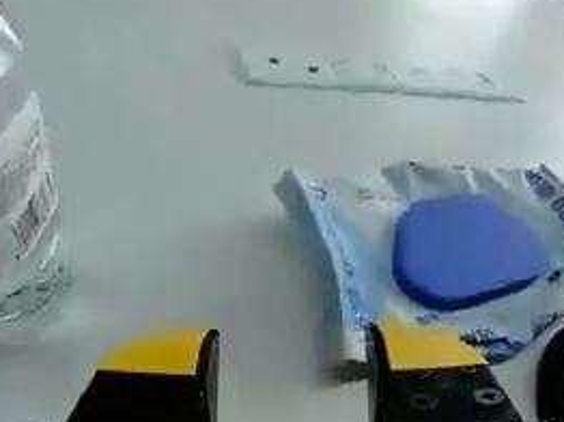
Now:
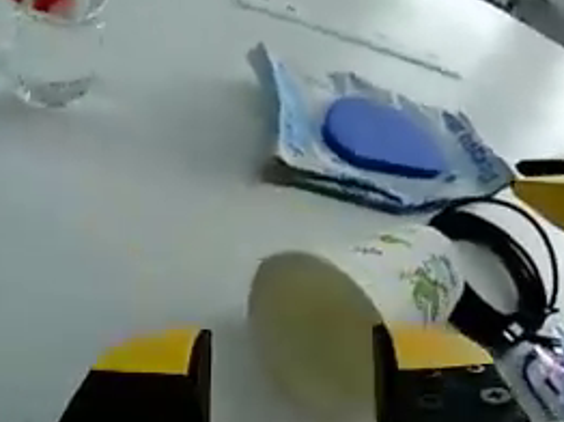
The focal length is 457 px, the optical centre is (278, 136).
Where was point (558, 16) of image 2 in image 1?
out of view
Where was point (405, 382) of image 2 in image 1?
on the gripper
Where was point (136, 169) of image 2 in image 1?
hidden
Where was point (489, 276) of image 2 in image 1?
out of view
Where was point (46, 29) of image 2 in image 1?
out of view
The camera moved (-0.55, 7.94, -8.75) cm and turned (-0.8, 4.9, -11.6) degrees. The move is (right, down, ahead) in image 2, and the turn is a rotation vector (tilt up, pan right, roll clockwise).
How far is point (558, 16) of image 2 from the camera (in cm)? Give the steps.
Match in image 1: out of view, so can't triangulate
Depth by eye ≈ 227.7 cm
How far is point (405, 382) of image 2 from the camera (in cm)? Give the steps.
Match in image 1: it moves with the camera, so can't triangulate
Depth by eye ≈ 8.3 cm
